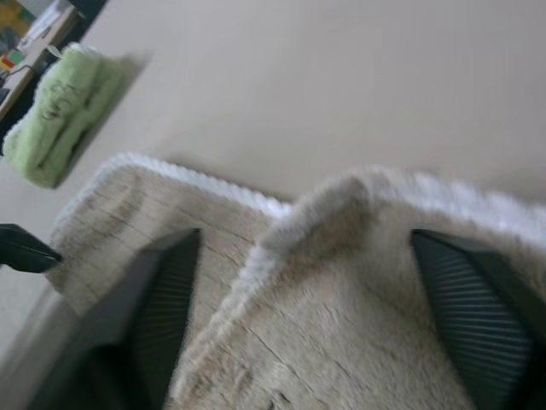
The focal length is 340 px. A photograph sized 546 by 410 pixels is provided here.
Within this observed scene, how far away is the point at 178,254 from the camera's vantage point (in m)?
0.08

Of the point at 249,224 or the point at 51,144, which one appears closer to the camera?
the point at 249,224

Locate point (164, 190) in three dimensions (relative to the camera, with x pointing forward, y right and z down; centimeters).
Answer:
(22.1, -6.9, -0.9)

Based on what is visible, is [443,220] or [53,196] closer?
[443,220]

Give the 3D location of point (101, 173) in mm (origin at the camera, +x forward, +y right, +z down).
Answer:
(252, -126, -23)

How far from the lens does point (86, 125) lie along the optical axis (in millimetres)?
381

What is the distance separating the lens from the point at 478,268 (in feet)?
0.23

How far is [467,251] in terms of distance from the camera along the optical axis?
0.07 metres

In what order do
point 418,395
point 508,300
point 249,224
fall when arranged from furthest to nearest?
1. point 249,224
2. point 418,395
3. point 508,300

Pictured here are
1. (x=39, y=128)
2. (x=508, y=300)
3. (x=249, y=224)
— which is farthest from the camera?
(x=39, y=128)

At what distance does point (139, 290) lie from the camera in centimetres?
6.3

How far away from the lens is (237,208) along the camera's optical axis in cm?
17.6

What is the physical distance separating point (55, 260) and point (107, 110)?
0.25 metres

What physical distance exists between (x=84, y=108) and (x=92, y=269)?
0.770ft

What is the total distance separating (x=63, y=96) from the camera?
353mm

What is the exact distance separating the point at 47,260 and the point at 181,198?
0.257 ft

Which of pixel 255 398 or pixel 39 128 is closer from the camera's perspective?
pixel 255 398

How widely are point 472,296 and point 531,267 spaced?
0.140 ft

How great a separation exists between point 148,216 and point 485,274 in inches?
7.63

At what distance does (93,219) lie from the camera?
9.12 inches

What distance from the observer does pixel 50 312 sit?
26.8 centimetres

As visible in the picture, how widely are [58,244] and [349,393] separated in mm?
212

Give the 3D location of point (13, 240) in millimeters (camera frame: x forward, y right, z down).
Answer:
(174, -134, 19)
